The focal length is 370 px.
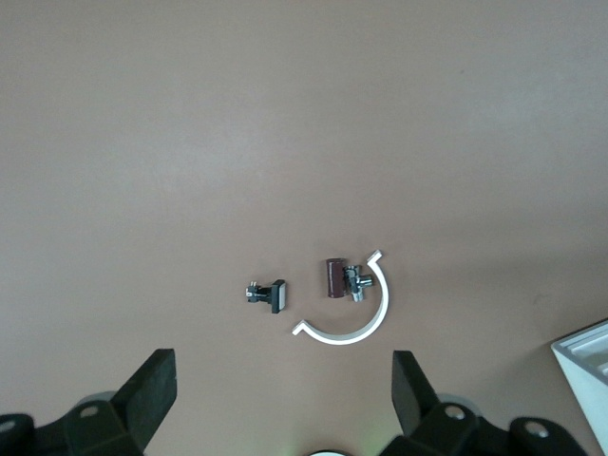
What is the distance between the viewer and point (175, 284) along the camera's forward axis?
0.64 m

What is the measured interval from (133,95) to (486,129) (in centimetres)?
57.3

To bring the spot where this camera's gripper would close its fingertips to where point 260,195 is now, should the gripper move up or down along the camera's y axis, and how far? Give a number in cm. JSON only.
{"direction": "up", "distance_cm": 12.3}

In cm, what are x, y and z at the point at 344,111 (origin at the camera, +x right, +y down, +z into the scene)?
(5.9, -19.1, 58.3)

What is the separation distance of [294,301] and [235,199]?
201 mm

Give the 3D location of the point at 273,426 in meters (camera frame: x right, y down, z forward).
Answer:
(-0.062, 0.352, 0.665)

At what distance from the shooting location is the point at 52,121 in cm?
62.2

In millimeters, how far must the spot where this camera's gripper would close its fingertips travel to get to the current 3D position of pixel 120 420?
75

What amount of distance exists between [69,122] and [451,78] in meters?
0.63

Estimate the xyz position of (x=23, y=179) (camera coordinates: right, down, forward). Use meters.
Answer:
(-0.498, -0.093, 0.640)

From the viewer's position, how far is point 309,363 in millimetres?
644

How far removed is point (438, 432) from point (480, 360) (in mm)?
606

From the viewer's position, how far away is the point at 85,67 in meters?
0.61

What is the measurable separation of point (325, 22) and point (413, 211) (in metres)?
0.33

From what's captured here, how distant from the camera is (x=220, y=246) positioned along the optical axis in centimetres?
62.9

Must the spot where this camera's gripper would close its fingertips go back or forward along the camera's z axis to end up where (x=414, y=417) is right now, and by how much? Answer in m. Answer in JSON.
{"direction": "back", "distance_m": 0.045}

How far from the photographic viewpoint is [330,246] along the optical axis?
2.012 ft

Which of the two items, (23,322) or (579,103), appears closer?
(579,103)

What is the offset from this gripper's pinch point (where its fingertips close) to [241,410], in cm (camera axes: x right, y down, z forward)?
(-10.8, 26.3, 50.2)

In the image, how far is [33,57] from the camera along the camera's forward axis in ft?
2.00

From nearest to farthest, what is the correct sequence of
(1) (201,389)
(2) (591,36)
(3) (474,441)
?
1. (3) (474,441)
2. (2) (591,36)
3. (1) (201,389)

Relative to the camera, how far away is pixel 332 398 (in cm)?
64.9

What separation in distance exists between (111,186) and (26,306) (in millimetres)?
285

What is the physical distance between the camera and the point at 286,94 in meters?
0.59

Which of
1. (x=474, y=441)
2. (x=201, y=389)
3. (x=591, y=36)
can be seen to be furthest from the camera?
(x=201, y=389)
